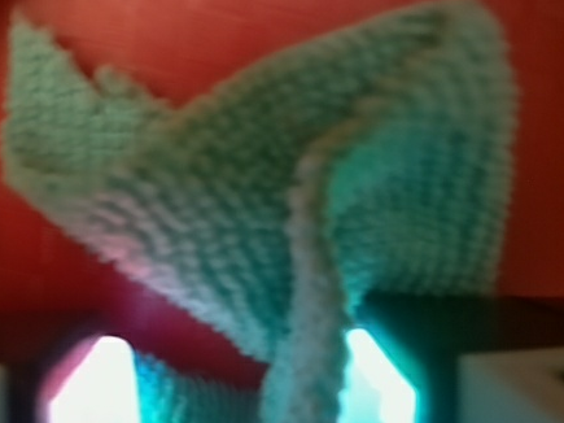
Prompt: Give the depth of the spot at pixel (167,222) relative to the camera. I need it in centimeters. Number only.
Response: 5.9

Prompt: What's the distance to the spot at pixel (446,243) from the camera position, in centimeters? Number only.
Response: 6.7

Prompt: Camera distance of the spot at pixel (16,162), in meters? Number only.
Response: 0.057

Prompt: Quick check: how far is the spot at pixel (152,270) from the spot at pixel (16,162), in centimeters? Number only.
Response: 2.6

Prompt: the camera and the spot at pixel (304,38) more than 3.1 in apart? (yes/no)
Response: no

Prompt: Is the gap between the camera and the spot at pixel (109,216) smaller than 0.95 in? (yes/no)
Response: no

